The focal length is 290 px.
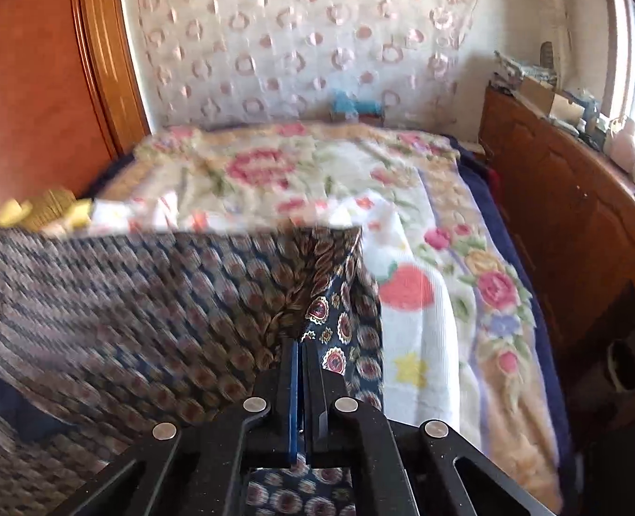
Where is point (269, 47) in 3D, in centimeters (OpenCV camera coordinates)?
(-28.2, -139.4, 157.2)

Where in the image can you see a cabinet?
[582, 218]

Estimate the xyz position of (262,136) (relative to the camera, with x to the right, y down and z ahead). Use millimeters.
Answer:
(-240, -551, 1250)

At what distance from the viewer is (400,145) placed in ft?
3.820

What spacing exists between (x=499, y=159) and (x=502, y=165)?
0.050 meters

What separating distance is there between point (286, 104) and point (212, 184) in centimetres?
122.8

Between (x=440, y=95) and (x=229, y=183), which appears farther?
(x=440, y=95)

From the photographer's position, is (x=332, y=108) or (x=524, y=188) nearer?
(x=524, y=188)

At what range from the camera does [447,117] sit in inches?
67.81

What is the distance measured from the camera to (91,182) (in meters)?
1.026

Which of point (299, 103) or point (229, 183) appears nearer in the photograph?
point (229, 183)

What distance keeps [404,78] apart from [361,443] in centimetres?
204.2

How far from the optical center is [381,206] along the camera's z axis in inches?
32.92

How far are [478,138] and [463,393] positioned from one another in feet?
6.324

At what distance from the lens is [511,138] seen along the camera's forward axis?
4.236 ft

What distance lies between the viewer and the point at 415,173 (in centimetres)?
100.2

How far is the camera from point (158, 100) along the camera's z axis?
1.855 metres

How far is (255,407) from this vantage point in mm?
70
